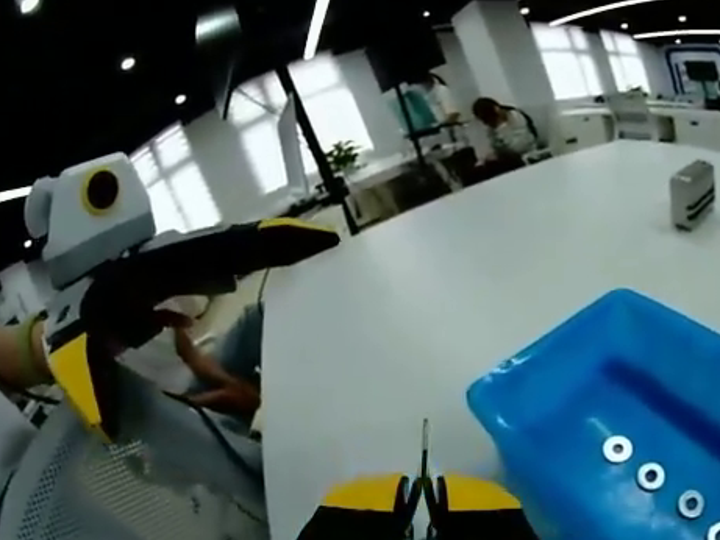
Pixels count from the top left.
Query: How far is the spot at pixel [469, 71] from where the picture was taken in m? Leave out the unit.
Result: 4.01
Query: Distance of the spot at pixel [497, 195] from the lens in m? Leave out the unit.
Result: 0.59
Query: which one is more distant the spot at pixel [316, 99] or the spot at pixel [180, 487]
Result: spot at pixel [316, 99]
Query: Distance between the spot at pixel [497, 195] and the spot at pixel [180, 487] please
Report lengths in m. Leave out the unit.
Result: 0.65
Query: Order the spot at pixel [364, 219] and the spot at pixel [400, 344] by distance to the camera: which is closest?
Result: spot at pixel [400, 344]
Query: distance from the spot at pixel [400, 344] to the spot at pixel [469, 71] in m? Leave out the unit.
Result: 5.00
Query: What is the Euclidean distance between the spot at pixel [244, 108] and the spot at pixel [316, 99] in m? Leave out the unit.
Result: 0.95
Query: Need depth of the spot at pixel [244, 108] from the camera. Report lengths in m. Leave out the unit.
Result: 3.81
